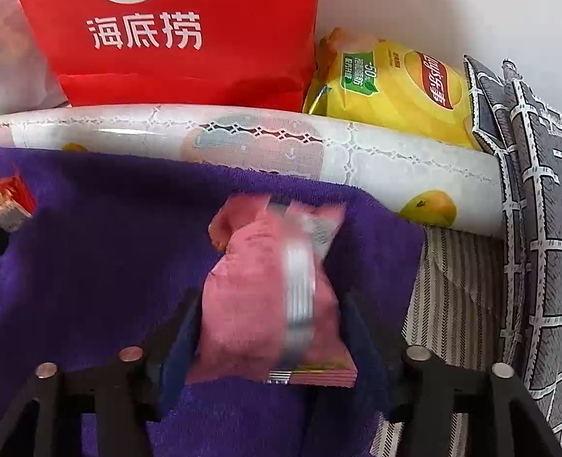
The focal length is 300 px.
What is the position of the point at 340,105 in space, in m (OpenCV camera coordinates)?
(0.041, -0.083, 0.192)

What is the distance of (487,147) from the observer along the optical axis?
18.9 centimetres

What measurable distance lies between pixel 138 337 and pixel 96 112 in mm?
152

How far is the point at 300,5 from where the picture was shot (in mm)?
127

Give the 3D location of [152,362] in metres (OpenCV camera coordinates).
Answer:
(-0.033, 0.035, 0.068)

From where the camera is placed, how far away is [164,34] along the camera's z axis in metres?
0.152

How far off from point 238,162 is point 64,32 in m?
0.179

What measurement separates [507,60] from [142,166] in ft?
0.848

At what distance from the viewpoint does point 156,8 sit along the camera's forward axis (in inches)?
5.31

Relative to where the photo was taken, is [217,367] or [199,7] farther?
[199,7]

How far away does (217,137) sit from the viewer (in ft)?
0.548

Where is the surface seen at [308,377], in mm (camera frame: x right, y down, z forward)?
(12, 63, 118)

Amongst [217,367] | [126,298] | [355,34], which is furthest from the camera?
[355,34]

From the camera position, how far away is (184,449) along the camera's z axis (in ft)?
0.414

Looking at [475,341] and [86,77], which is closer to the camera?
[475,341]

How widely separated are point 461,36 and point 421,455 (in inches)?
12.86

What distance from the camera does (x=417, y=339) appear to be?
16.8 centimetres

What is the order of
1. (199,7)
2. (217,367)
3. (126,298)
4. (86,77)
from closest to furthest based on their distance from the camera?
(217,367) < (199,7) < (126,298) < (86,77)

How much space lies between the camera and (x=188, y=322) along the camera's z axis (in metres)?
0.090

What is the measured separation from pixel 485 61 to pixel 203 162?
0.298 meters

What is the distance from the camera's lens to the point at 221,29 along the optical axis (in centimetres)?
14.6

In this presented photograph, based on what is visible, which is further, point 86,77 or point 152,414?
point 86,77

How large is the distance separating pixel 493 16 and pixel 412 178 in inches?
8.43
